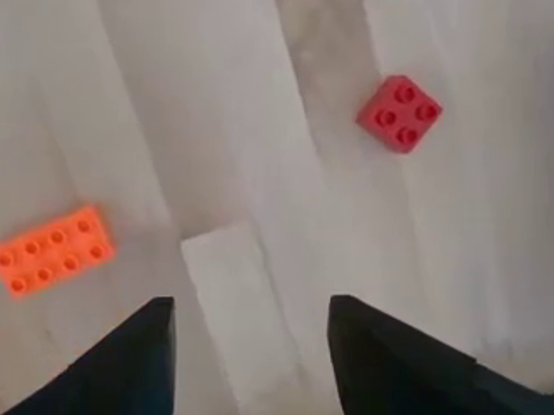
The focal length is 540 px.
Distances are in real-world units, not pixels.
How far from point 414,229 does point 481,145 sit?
0.063 m

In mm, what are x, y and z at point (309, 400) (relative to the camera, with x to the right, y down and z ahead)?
(21, 130, 363)

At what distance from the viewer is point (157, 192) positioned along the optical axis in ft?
1.023

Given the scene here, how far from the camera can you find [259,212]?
0.328 meters

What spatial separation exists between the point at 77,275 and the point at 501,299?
0.899 ft

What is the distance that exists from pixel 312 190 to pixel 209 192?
6.2 cm

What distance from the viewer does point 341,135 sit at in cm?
33.0

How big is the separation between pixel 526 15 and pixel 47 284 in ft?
1.032

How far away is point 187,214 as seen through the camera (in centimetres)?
31.8

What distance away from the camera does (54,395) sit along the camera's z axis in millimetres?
61

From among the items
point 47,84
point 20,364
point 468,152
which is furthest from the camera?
point 468,152

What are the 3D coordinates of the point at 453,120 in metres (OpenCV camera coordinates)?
(0.102, -0.051, 0.343)

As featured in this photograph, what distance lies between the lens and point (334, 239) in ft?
1.123

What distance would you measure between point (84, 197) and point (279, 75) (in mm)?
132

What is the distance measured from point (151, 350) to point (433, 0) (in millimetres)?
301

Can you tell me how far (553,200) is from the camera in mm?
369

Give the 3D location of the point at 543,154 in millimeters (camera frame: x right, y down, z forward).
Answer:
(161, -32, 360)

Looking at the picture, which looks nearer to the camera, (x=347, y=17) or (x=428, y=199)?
(x=347, y=17)

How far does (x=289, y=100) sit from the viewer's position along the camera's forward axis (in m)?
0.318

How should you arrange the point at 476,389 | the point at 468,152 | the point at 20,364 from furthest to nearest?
1. the point at 468,152
2. the point at 20,364
3. the point at 476,389

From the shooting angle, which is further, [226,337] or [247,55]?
[226,337]

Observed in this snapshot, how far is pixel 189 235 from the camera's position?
1.055 ft
